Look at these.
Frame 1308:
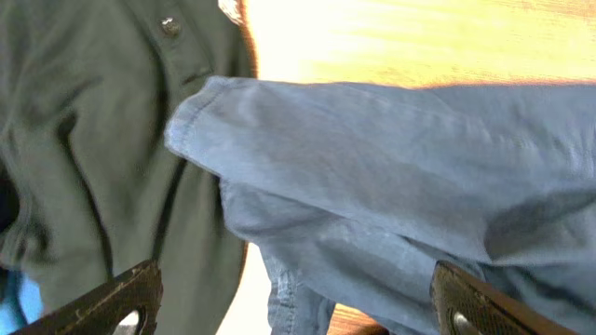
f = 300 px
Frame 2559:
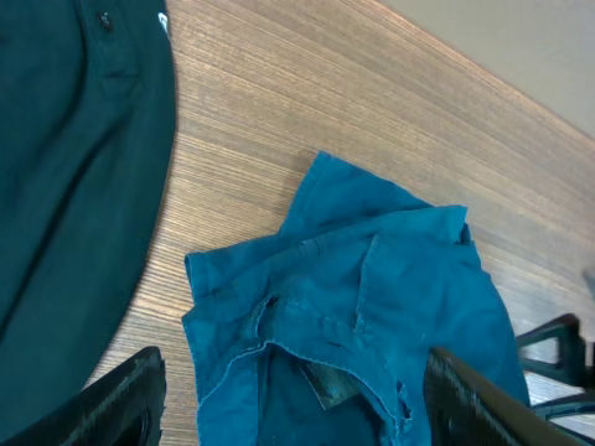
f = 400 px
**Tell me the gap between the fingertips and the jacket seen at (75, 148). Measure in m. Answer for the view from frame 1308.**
0.189

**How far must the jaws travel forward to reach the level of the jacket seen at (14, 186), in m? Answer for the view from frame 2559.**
0.136

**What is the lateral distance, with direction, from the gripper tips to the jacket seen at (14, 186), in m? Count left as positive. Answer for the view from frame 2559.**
0.157

